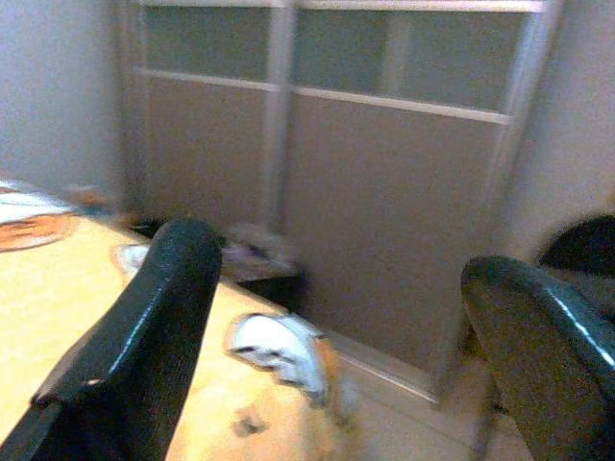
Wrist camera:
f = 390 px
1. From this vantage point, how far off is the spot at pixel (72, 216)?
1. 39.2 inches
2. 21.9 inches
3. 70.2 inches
2. 21.9 inches
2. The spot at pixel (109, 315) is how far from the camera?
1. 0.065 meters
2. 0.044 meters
1. 0.065 meters
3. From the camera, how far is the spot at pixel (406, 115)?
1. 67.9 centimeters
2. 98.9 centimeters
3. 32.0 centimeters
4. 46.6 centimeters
2. 98.9 centimeters
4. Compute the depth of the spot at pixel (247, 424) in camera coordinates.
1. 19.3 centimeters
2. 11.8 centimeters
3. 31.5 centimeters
3. 31.5 centimeters
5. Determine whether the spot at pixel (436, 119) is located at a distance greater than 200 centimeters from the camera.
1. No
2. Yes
1. No
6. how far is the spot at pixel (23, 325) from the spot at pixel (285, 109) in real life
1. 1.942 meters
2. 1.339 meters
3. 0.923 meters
3. 0.923 meters
